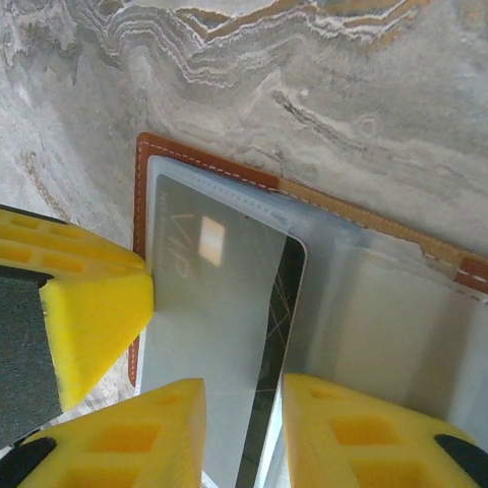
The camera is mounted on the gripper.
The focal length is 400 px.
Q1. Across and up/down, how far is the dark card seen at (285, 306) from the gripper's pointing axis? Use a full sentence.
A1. The in-plane displacement from the gripper axis to the dark card seen at (285, 306) amounts to 0.4 inches to the right and 0.8 inches up.

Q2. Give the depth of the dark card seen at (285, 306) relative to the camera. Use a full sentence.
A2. Along the camera's viewing axis, the dark card seen at (285, 306) is 3.6 inches out.

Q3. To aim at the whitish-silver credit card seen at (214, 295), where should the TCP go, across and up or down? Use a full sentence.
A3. To point right at the whitish-silver credit card seen at (214, 295), I need to shift 0.3 inches to the left and 0.6 inches up.

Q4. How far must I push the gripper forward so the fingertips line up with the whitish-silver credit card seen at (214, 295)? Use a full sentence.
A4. The remaining forward travel before the fingers are even with the whitish-silver credit card seen at (214, 295) is 0.8 inches.

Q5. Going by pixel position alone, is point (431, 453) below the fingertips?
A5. Yes.

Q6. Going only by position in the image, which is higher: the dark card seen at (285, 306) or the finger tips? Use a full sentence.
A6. In the image, the dark card seen at (285, 306) appears higher than the finger tips.

